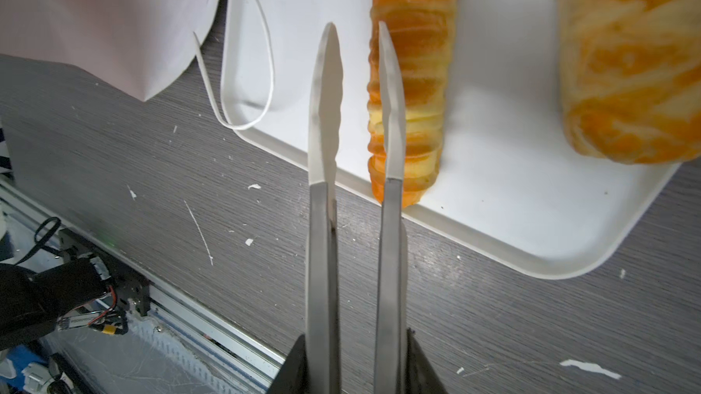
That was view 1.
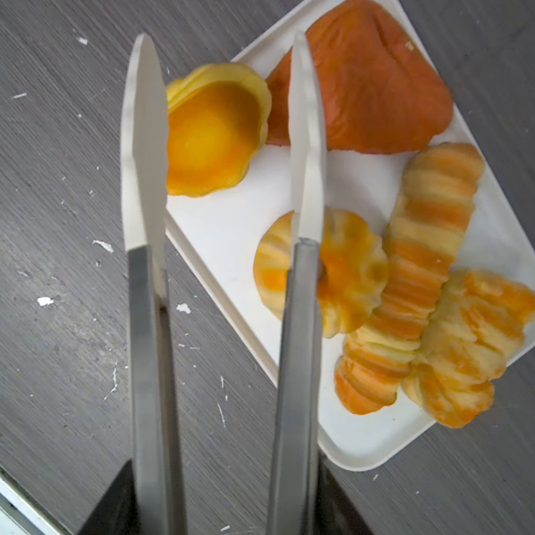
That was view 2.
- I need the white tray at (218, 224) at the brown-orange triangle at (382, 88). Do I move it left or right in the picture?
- Right.
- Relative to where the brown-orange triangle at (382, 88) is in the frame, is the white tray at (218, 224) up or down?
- Down.
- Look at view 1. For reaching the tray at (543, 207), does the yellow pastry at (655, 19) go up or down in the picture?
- Down.
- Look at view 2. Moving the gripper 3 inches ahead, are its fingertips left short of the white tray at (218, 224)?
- Yes.
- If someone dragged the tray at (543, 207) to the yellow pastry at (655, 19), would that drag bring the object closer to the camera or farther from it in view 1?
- Closer.
